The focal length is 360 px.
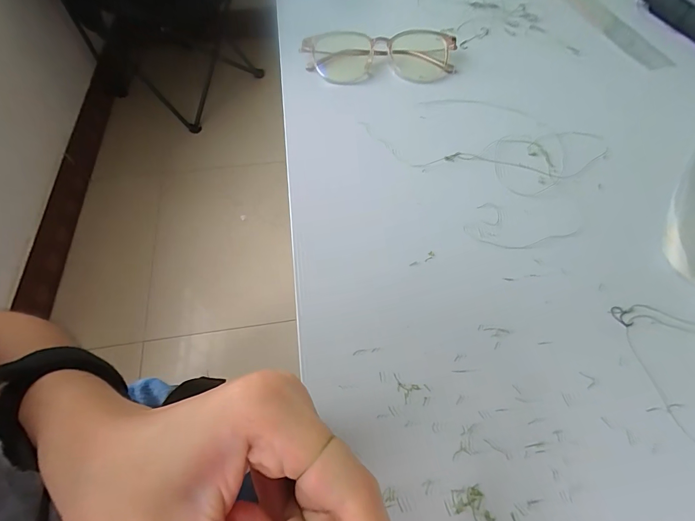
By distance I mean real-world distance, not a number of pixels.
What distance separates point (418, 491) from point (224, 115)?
1.323 meters

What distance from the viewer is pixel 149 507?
0.104 meters

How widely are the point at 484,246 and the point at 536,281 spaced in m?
0.038

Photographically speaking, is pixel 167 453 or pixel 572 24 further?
pixel 572 24

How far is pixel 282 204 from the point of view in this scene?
1.053 m

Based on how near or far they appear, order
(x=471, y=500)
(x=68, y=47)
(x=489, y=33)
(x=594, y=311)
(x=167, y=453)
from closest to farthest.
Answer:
(x=167, y=453)
(x=471, y=500)
(x=594, y=311)
(x=489, y=33)
(x=68, y=47)

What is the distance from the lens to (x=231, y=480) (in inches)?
4.38

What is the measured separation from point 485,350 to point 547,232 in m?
0.097

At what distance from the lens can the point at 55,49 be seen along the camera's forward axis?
42.63 inches

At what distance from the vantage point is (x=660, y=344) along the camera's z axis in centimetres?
20.9

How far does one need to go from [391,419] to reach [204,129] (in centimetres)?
133.2

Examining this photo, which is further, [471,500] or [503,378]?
[503,378]

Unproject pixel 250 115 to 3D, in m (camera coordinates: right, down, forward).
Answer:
(-0.322, -0.479, 1.199)

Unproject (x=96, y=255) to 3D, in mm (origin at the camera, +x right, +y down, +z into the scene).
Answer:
(-860, -18, 1244)

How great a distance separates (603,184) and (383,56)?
0.207m

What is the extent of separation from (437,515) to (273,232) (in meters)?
0.976

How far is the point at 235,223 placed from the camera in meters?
1.124

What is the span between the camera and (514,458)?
0.180 meters

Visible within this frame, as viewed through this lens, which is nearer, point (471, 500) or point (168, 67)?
point (471, 500)

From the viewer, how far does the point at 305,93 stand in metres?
0.317

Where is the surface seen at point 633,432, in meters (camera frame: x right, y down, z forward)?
(0.147, 0.089, 0.187)

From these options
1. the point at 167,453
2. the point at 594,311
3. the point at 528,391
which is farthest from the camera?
the point at 594,311

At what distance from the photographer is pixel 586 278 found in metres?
0.228
